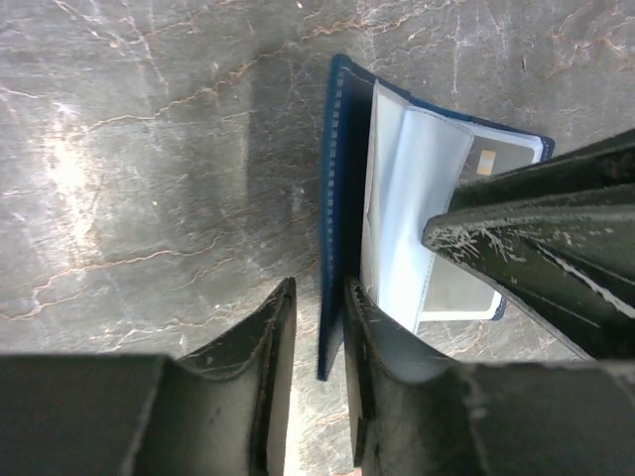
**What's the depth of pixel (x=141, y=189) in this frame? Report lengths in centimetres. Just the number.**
14.2

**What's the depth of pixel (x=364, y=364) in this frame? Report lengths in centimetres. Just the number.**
9.0

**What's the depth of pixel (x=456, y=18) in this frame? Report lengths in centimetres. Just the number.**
16.9

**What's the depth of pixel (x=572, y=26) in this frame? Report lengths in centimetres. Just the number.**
19.3

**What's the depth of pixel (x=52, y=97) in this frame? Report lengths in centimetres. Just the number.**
12.5

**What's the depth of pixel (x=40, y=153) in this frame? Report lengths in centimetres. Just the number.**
12.8

